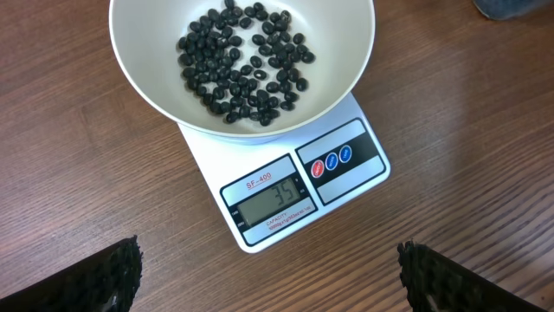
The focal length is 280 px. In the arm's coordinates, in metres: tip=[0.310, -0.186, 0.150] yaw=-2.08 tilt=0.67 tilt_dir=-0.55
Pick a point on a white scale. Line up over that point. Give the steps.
White scale: pixel (283, 180)
Where the gripper would land: (269, 232)
Error right in the image ≈ 0.011 m
Error up in the image ≈ 0.043 m
Image right, in the arm's axes = (cos(yaw), sin(yaw)) = (cos(-2.08), sin(-2.08)) = (-0.487, -0.873)
Image up, in the arm's axes = (-sin(yaw), cos(yaw)) = (0.873, -0.487)
Move = error right × image right + error up × image up = 0.011 × (-0.487, -0.873) + 0.043 × (0.873, -0.487) = (0.032, -0.031) m
Target = tip + move = (0.310, -0.186) + (0.032, -0.031) = (0.342, -0.217) m
Length of the move = √(0.032² + (-0.031)²) = 0.045 m
Lined up before the move (within 0.02 m)? 0.045 ≥ 0.02, so no
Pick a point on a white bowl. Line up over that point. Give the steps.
White bowl: pixel (149, 22)
Where the gripper would land: (269, 232)
Error right in the image ≈ -0.092 m
Error up in the image ≈ 0.151 m
Image right, in the arm's axes = (cos(yaw), sin(yaw)) = (cos(-2.08), sin(-2.08)) = (-0.487, -0.873)
Image up, in the arm's axes = (-sin(yaw), cos(yaw)) = (0.873, -0.487)
Move = error right × image right + error up × image up = -0.092 × (-0.487, -0.873) + 0.151 × (0.873, -0.487) = (0.177, 0.007) m
Target = tip + move = (0.310, -0.186) + (0.177, 0.007) = (0.487, -0.179) m
Length of the move = √(0.177² + 0.007²) = 0.177 m
Lined up before the move (within 0.02 m)? 0.177 ≥ 0.02, so no
